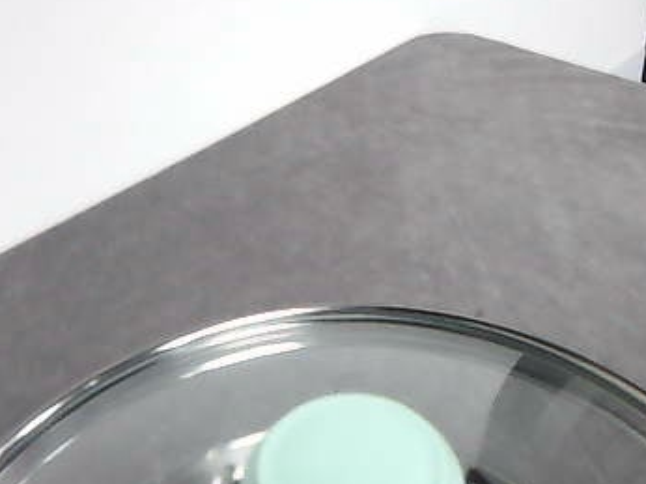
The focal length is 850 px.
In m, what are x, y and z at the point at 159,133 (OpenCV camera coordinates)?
(-0.124, -0.082, 0.658)

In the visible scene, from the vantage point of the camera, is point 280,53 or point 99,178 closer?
point 99,178

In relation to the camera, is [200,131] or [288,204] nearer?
[288,204]

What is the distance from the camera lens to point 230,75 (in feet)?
2.278

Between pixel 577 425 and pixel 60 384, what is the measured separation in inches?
14.70

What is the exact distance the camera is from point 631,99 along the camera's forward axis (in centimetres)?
75.0

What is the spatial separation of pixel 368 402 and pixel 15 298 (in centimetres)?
47.4

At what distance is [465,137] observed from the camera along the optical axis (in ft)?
2.305

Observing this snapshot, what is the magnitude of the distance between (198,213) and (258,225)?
0.047 m

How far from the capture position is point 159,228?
606 mm

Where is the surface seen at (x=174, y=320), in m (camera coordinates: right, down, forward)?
(-0.092, 0.049, 0.525)

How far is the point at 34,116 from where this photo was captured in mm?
571

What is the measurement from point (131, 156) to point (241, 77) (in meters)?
0.119

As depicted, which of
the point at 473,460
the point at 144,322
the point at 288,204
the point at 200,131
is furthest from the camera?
the point at 200,131

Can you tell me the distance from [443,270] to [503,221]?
73 mm

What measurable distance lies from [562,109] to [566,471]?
61.8 cm

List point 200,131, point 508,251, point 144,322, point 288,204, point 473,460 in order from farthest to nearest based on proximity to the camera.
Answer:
point 200,131 > point 288,204 > point 508,251 > point 144,322 > point 473,460

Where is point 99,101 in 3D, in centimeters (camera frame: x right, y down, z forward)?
(-15.5, -9.7, 60.7)

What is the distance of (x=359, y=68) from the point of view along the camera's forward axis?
2.677ft

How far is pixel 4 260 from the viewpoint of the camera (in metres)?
0.579

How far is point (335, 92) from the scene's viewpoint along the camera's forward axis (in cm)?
77.6

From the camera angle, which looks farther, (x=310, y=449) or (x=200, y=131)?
(x=200, y=131)

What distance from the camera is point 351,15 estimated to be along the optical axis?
781 millimetres
